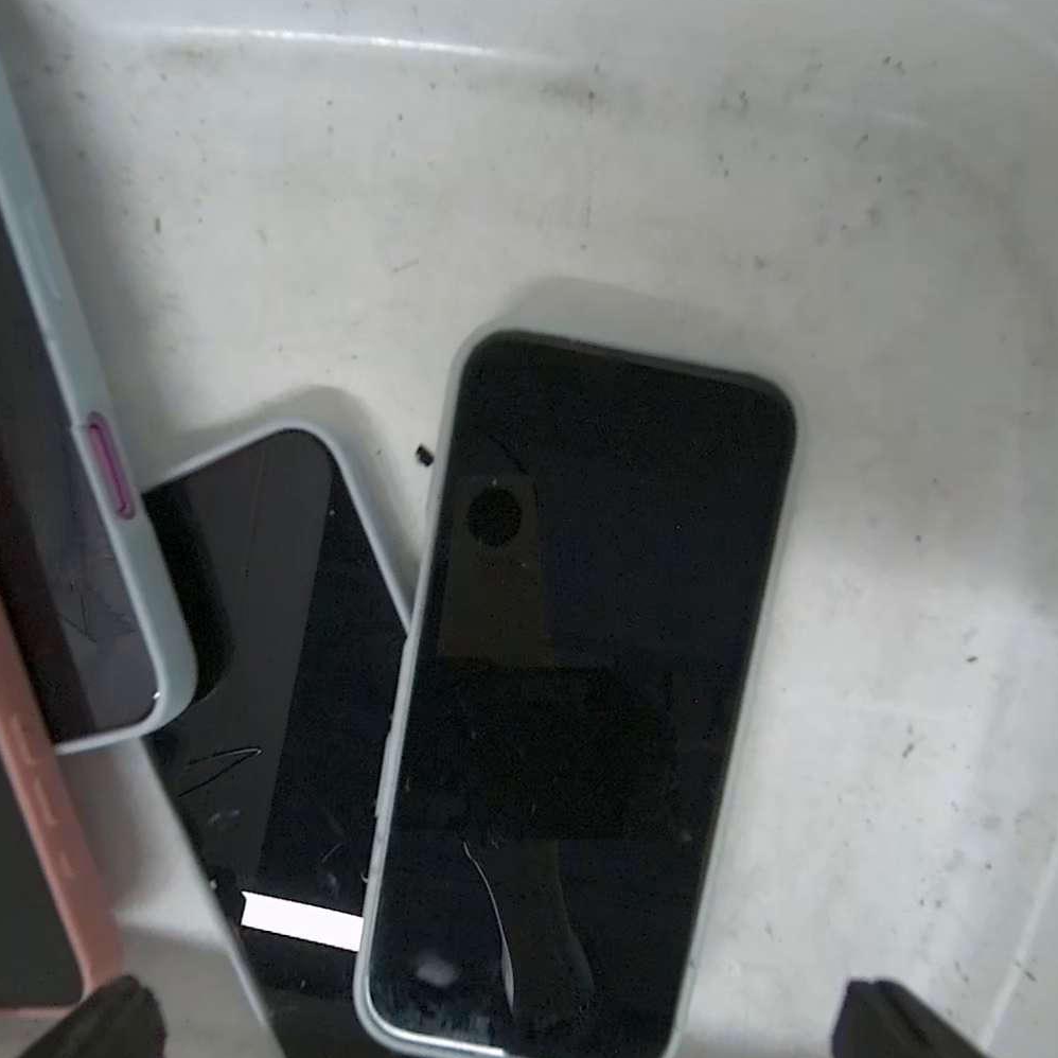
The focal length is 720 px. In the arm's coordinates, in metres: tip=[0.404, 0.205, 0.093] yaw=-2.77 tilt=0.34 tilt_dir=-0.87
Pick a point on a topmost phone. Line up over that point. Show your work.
Topmost phone: at (572, 708)
Spot straight below the gripper: (535, 805)
Offset right in the picture ≈ 0.008 m
Offset up in the picture ≈ 0.020 m
Picture right, in the arm's axes = (cos(yaw), sin(yaw)) = (cos(-2.77), sin(-2.77)) = (-0.932, -0.363)
Picture up, in the arm's axes = (-sin(yaw), cos(yaw)) = (0.363, -0.932)
Move = offset right × picture right + offset up × picture up = 0.008 × (-0.932, -0.363) + 0.020 × (0.363, -0.932) = (0.000, -0.022) m
Goal = tip + move = (0.404, 0.205) + (0.000, -0.022) = (0.404, 0.183) m
Length of the move = √(0.000² + (-0.022)²) = 0.022 m
Lined up already (within 0.02 m)? 0.022 ≥ 0.02, so no
